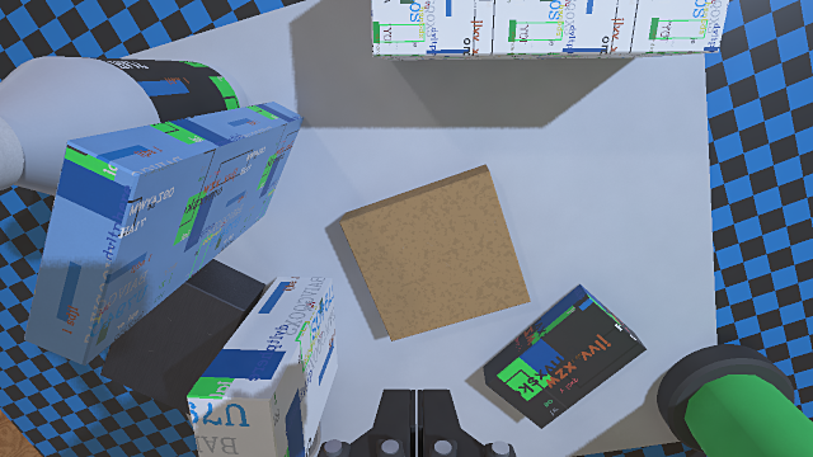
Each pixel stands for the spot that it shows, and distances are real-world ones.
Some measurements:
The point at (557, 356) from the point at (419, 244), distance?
13.1 cm.
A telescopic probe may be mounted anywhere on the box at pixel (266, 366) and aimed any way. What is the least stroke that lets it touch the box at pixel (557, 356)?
11.8 cm.
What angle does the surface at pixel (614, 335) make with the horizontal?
0 deg.
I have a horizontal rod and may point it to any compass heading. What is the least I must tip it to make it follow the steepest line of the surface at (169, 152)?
90 deg.
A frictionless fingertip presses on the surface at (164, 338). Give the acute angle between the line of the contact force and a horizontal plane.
90 deg.
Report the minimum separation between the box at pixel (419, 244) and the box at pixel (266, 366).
3.0 cm.
